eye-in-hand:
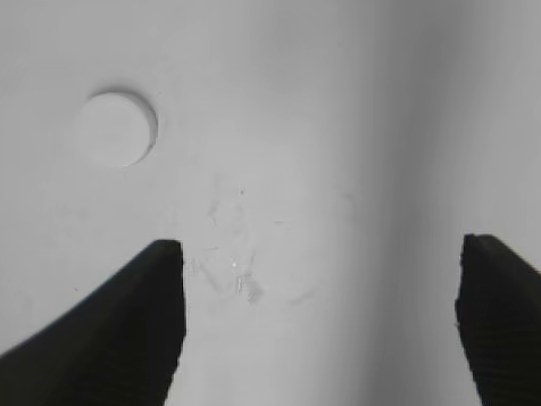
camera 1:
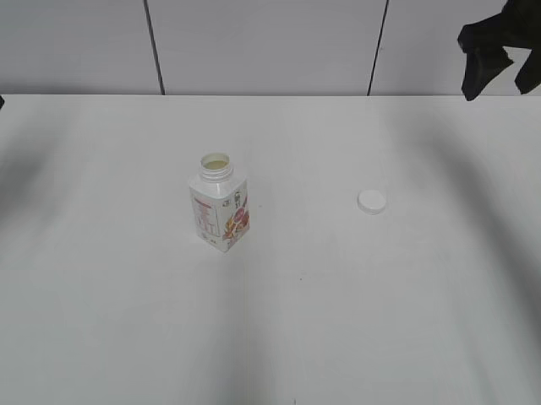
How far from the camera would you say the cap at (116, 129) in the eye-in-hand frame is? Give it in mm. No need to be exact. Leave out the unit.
297
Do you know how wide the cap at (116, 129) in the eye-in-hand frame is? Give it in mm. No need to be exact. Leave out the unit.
42
